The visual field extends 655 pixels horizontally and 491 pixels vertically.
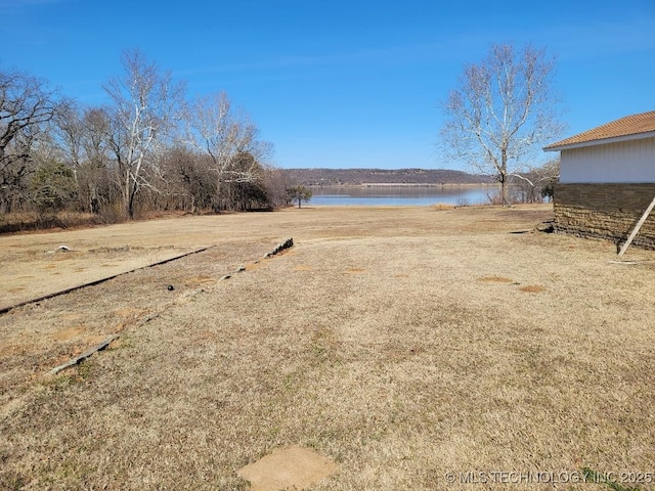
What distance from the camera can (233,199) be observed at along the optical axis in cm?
3584

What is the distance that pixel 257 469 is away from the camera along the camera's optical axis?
7.38 ft

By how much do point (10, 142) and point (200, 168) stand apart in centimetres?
1459

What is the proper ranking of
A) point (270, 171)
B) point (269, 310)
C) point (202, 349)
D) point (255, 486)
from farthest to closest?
point (270, 171), point (269, 310), point (202, 349), point (255, 486)

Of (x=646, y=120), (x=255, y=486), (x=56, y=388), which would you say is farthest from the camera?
(x=646, y=120)

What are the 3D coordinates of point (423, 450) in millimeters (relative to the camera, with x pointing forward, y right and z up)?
(2350, 525, -1126)

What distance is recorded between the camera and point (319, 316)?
15.9ft

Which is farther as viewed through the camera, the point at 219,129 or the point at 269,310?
the point at 219,129

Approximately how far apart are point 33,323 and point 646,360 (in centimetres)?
607

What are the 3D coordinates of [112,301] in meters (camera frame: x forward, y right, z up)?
(5.86, -2.95, -0.76)

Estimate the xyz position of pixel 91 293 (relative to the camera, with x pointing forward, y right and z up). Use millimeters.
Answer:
(6398, -3527, -711)

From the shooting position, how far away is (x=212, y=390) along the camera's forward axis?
313 cm

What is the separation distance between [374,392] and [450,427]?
2.06ft

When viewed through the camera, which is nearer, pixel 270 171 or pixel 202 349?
pixel 202 349

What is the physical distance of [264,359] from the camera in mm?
3658

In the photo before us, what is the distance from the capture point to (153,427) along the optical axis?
2652 millimetres

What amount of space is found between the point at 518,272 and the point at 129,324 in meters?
5.78

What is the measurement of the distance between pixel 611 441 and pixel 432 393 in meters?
1.04

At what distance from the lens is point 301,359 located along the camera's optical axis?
364 centimetres

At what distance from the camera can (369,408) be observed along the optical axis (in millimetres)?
2820

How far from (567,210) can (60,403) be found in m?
11.8

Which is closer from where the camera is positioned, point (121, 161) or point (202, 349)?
point (202, 349)

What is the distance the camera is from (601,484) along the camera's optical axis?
2.05 metres
